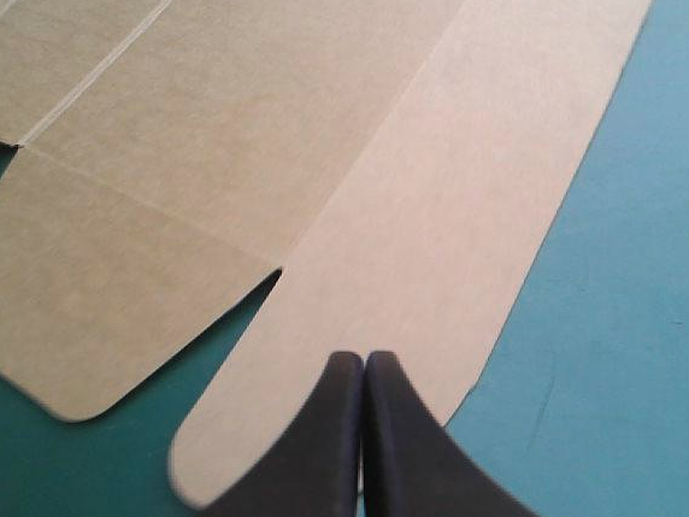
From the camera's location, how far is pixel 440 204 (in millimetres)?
300

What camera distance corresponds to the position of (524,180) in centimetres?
30.5

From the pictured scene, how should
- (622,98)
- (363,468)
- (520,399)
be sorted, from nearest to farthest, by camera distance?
(363,468) → (520,399) → (622,98)

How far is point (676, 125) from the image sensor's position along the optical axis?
32.1cm

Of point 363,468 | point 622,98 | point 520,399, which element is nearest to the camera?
point 363,468

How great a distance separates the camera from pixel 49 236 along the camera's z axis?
30.5 centimetres

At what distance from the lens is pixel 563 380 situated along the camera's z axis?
251 millimetres

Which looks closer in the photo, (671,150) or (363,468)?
(363,468)

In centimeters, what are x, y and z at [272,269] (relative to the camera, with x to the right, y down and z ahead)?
(-3.4, 0.5, 28.6)

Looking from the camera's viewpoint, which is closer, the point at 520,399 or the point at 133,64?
the point at 520,399

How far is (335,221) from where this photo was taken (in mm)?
298

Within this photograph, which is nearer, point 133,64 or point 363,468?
point 363,468

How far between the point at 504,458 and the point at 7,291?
9.41 inches

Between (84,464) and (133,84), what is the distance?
0.219 metres

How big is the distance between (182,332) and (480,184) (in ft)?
0.535

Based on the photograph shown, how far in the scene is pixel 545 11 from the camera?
0.376 meters

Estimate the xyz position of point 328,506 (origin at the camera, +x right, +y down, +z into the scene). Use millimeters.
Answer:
(-2, 28, 69)

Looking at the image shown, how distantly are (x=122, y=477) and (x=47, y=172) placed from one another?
0.174m

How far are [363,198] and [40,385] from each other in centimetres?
17.0

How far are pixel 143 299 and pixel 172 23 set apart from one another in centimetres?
20.0

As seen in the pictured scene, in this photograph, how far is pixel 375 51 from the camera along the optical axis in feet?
1.191

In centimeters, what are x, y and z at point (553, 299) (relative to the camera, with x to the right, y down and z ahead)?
(9.5, 1.9, 27.1)

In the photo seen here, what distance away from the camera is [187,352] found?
26.9 cm
